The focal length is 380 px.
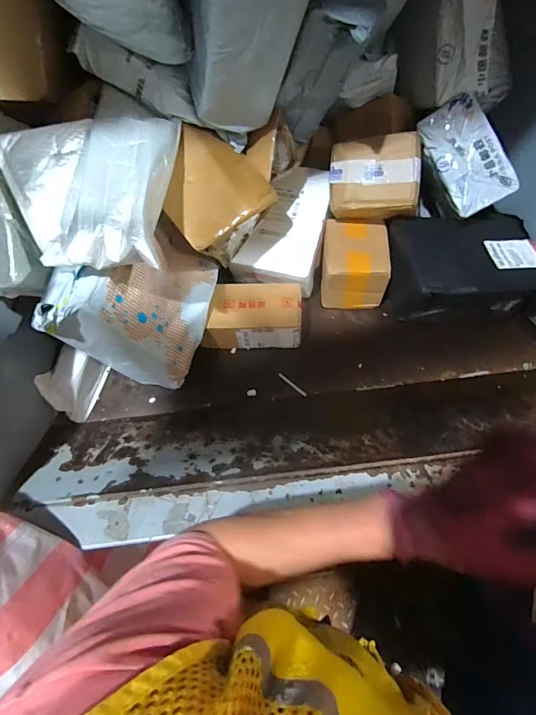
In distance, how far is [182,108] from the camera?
2.016 ft

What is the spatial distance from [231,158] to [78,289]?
0.34m

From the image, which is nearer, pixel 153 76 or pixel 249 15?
pixel 249 15

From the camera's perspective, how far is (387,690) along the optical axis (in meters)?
0.33

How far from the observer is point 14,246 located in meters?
0.57

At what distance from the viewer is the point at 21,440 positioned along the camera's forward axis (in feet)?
2.42

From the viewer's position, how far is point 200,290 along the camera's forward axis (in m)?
0.72

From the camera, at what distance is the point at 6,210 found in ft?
1.83

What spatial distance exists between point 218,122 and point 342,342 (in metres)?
0.47

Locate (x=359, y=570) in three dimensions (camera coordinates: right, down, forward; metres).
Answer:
(0.289, 0.670, 1.235)

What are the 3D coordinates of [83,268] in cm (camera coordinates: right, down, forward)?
(-27.7, -13.4, 56.7)

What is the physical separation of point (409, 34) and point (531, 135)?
0.32 metres

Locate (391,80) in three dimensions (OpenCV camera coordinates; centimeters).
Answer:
(23.9, -53.8, 71.4)

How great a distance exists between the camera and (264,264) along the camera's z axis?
782 mm

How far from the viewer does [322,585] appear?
48.43 inches

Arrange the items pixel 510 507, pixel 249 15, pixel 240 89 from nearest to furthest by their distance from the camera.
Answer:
pixel 510 507 → pixel 249 15 → pixel 240 89

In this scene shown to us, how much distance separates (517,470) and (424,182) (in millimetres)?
840

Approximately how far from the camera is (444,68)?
66.6cm

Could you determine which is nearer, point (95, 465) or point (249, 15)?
point (249, 15)

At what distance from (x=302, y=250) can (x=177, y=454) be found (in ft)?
1.51

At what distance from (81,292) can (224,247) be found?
0.26m

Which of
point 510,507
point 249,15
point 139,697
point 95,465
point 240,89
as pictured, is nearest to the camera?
point 139,697

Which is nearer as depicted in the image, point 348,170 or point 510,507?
point 510,507
